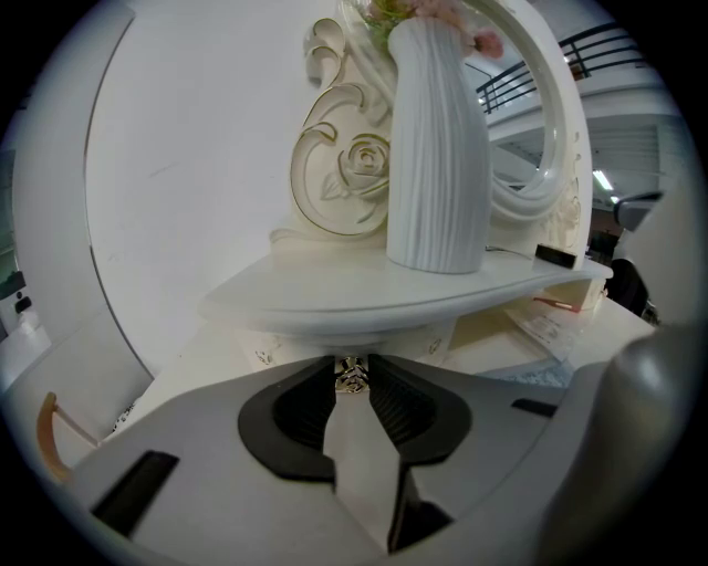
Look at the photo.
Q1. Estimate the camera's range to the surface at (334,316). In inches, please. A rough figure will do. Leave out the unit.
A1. 3

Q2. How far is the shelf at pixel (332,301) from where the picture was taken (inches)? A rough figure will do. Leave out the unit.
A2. 3

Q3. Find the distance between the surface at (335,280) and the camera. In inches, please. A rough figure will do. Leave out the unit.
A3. 5

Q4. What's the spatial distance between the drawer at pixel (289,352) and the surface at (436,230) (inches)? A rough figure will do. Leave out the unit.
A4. 5

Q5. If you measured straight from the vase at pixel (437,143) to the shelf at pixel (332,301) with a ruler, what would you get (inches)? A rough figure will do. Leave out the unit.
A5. 5

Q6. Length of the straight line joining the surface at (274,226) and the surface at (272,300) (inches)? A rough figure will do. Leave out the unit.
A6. 5

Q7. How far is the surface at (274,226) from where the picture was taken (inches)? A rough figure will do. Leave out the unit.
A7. 7

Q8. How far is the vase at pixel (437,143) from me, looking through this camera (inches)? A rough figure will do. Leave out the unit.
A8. 3

